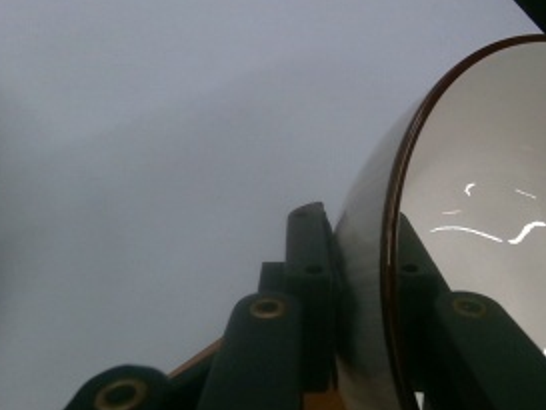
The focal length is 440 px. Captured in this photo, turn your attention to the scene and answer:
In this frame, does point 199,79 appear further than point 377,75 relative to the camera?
No

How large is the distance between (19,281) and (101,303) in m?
0.026

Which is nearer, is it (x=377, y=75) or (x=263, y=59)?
(x=263, y=59)

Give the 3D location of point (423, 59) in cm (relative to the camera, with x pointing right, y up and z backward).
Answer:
(9.9, 9.6, -28.1)

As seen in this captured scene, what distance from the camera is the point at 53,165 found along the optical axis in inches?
6.54

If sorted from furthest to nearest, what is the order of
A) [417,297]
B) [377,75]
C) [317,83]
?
[377,75] → [317,83] → [417,297]

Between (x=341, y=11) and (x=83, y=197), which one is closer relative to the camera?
(x=83, y=197)

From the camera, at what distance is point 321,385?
2.89 inches

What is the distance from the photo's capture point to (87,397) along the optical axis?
5.6 centimetres

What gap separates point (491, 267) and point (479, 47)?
0.821 ft

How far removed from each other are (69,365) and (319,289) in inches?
4.10

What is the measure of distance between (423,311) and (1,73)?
18.1 cm

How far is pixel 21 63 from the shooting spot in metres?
0.180

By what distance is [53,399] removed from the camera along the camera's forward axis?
5.26 inches

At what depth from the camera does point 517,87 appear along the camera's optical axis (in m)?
0.097

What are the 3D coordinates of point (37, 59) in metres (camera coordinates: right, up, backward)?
(-0.095, 0.059, -0.183)

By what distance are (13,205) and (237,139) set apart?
3.59 inches

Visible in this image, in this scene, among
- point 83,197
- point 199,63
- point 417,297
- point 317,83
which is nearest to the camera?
point 417,297

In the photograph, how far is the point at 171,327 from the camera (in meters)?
0.154

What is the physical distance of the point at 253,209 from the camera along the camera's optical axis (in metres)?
0.187

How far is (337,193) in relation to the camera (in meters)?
0.206

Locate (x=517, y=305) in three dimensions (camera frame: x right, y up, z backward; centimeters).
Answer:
(7.0, -2.9, -12.0)

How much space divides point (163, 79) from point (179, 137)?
0.103ft
